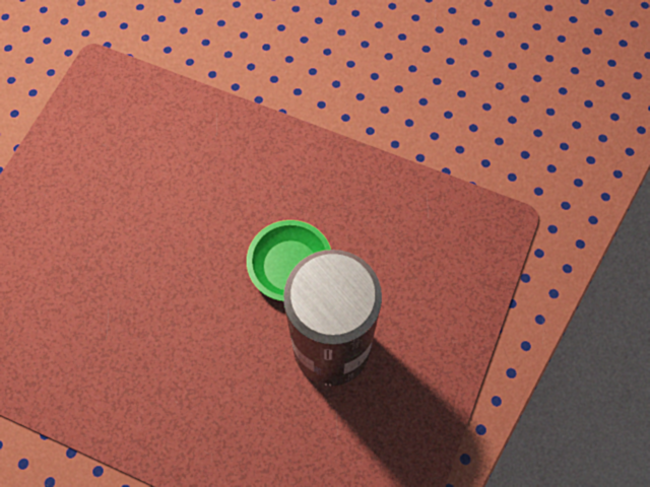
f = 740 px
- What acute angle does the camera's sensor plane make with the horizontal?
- 21 deg
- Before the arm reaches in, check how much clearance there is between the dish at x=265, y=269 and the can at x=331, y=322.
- 1.1 centimetres
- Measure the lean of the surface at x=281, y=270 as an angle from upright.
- 90 deg
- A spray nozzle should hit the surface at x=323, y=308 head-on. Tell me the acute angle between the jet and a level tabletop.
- 90 deg
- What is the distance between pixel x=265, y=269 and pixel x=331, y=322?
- 15.7 centimetres
